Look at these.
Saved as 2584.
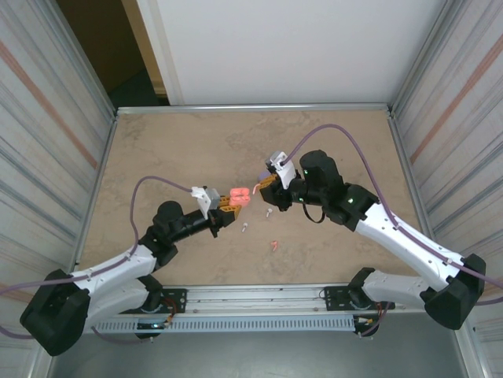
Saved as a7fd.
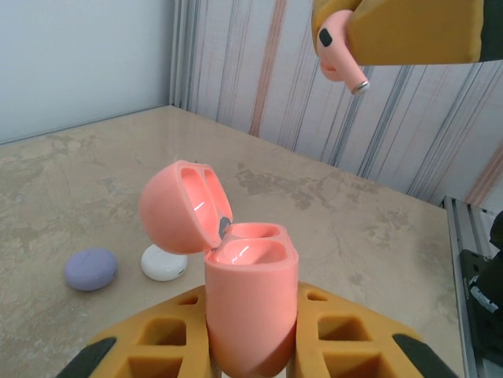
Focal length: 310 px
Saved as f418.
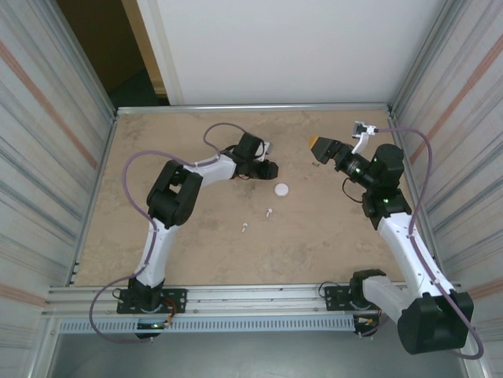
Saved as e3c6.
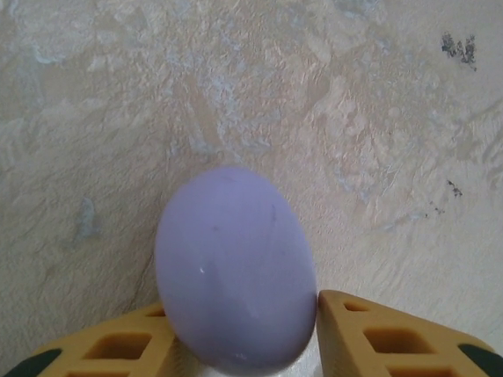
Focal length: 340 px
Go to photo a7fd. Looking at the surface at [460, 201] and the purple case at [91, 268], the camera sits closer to the purple case at [91, 268].
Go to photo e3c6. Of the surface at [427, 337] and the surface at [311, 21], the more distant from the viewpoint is the surface at [311, 21].
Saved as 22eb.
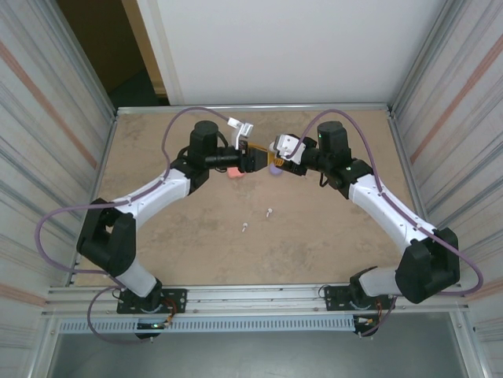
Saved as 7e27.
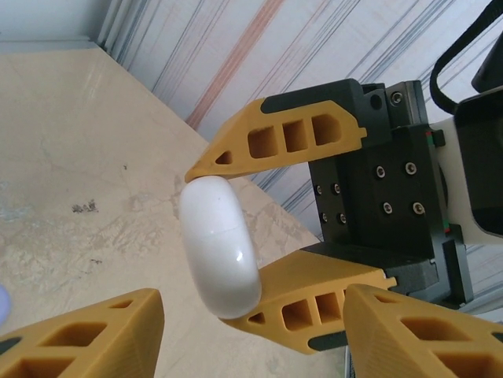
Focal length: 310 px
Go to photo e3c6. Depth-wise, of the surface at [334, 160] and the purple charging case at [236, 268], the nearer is the purple charging case at [236, 268].
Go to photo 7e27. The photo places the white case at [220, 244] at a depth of 0.09 m.
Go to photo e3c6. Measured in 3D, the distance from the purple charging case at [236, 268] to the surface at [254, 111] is 0.06 m.
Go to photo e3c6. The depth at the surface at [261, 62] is 0.12 m.
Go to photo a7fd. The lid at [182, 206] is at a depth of 0.06 m.
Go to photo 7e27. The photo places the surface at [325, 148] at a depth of 0.11 m.
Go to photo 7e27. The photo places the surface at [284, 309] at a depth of 0.12 m.
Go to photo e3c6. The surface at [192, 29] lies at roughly 0.10 m from the camera.
